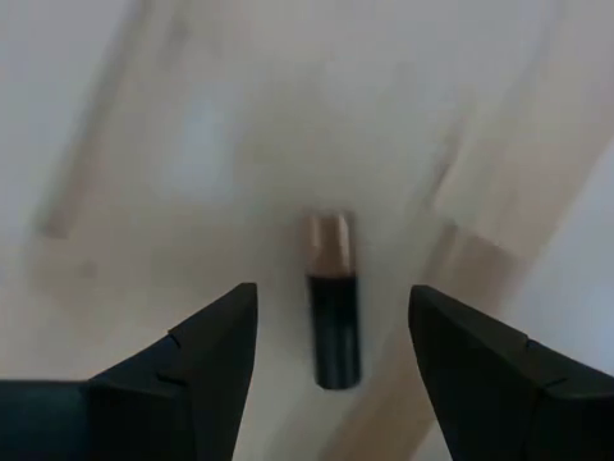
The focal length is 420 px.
(1) Estimate the real-world distance between the battery seen at (334, 307) and the surface at (514, 259).
A) 3 centimeters B) 1 centimeter C) 12 centimeters D) 6 centimeters
Solution: D) 6 centimeters
(2) From where this photo was taken, how far away is the battery seen at (334, 307)?
A) 12 centimeters B) 7 centimeters
Solution: A) 12 centimeters
(3) Calculate the distance from the surface at (467, 404) to the surface at (218, 436).
A) 7 centimeters B) 5 centimeters
Solution: B) 5 centimeters
(4) Is the surface at (0, 366) nearer the camera than the surface at (467, 404) is?
A) Yes B) No
Solution: B) No
(5) What is the depth separation between the surface at (218, 436) and the surface at (525, 281), the farther of the two?
A) 11 centimeters B) 22 centimeters C) 6 centimeters
Solution: C) 6 centimeters
(6) What's the range from the camera to the surface at (271, 183)?
A) 18 centimeters B) 12 centimeters
Solution: B) 12 centimeters
